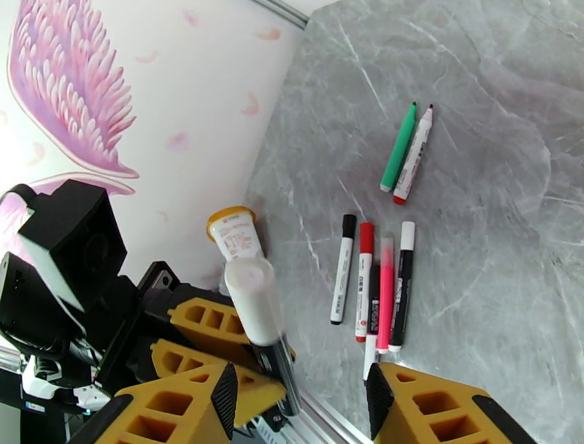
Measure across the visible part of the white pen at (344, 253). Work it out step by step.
Real size ≈ 14.4 cm
Edge pixels: (336, 324), (350, 214)
Size in pixels = √((350 − 336)² + (324 − 214)²) = 111 px
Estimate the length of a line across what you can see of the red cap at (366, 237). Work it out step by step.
Real size ≈ 3.7 cm
Edge pixels: (366, 223), (366, 253)
Size in pixels = 253 − 223 = 30 px
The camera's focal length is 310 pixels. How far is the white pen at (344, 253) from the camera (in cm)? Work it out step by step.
Distance = focal length × real size / size in pixels = 310 × 14.4 / 111 = 40.2 cm
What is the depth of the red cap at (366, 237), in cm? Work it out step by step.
Distance = focal length × real size / size in pixels = 310 × 3.7 / 30 = 38.2 cm
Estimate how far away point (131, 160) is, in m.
0.568
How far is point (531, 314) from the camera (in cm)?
20.8
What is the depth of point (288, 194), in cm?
53.8
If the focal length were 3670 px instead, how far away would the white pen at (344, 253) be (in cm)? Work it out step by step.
Distance = focal length × real size / size in pixels = 3670 × 14.4 / 111 = 476.1 cm
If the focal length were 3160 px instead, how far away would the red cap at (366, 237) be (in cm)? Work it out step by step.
Distance = focal length × real size / size in pixels = 3160 × 3.7 / 30 = 389.7 cm
